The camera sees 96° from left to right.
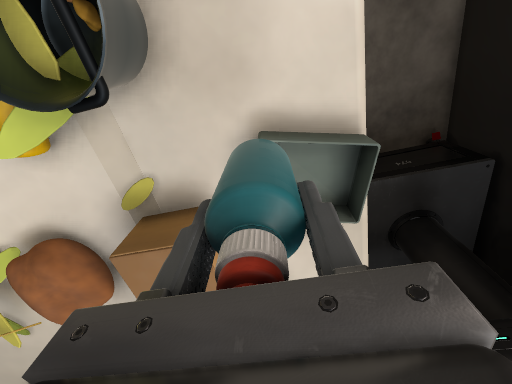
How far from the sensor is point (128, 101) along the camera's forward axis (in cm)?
29.1

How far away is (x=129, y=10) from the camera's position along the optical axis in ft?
0.701

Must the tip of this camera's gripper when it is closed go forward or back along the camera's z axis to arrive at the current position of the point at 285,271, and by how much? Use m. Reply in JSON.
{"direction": "back", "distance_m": 0.065}

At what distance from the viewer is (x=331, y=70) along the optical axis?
10.49 inches

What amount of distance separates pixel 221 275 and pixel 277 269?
0.021 m

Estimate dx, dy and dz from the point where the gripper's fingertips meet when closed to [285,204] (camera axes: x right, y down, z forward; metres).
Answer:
(0.012, -0.001, -0.046)

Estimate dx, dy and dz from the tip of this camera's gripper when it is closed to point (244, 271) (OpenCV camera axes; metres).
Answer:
(-0.006, 0.020, -0.075)

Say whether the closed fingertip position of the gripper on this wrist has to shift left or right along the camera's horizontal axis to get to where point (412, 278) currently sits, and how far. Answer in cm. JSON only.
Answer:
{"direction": "right", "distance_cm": 3.8}

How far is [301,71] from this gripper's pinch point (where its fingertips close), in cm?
19.3

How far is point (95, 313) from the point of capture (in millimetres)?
72

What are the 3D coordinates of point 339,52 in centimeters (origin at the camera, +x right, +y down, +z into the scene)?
(9.3, -15.6, 25.8)

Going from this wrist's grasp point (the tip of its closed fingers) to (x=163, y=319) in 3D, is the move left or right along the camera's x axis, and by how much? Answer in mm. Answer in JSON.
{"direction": "left", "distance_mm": 27}

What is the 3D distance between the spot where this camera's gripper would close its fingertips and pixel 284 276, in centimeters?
7.0

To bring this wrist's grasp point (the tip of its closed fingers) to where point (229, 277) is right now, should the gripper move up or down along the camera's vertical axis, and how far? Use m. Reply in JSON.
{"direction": "down", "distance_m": 0.023}

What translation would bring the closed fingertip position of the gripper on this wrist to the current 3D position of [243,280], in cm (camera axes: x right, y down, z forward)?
(-0.6, 2.3, -7.4)

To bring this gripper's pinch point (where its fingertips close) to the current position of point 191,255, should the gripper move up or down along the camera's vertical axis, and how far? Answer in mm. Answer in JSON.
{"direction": "down", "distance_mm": 22}

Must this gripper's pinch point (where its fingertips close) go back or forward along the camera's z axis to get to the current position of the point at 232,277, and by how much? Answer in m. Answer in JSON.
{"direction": "back", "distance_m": 0.074}

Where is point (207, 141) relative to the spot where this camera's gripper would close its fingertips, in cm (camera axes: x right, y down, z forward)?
(-6.7, -7.5, 15.7)
